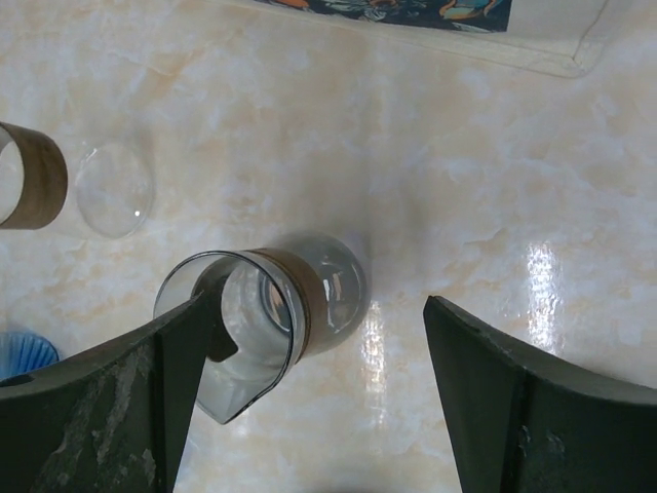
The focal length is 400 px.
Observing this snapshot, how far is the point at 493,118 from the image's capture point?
0.876ft

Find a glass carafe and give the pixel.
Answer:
(262, 313)

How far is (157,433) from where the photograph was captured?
10.0 cm

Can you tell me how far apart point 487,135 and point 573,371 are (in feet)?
0.721

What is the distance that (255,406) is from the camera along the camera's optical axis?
324 millimetres

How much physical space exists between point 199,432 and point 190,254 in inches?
5.99

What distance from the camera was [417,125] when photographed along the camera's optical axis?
0.280 m

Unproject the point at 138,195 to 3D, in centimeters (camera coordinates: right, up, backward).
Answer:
(-16.4, 4.7, -34.6)

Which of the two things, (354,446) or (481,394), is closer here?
(481,394)

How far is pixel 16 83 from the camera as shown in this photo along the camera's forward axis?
1.238 feet

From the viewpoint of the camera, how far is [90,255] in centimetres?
36.2

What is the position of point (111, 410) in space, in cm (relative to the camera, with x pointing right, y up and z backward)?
(-4.3, -3.2, -7.8)

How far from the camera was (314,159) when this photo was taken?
0.990 ft

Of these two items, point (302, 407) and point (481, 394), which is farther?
point (302, 407)

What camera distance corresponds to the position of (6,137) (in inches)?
9.57

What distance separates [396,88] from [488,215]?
0.357 ft

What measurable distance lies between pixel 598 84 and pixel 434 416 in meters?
0.244
